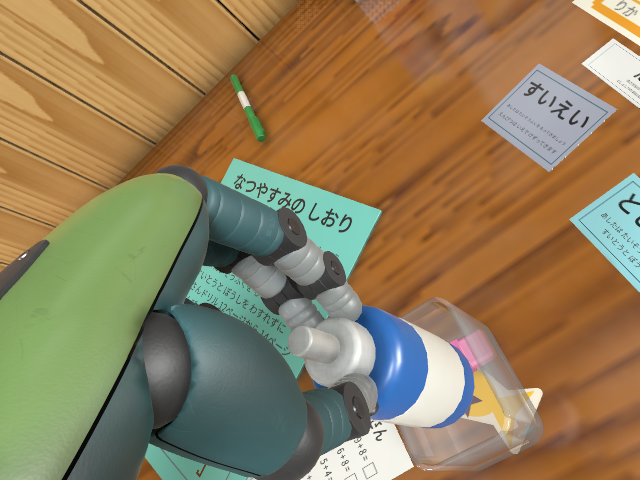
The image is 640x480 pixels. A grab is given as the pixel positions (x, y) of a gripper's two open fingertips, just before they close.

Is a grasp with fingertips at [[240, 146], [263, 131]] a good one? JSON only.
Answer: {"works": false, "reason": "off_balance"}

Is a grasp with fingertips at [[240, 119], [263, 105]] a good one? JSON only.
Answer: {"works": true}

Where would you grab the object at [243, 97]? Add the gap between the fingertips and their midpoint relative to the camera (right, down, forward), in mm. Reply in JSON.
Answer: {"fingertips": [[239, 116], [258, 98]], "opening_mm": 31, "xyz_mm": [-83, -155, 599]}

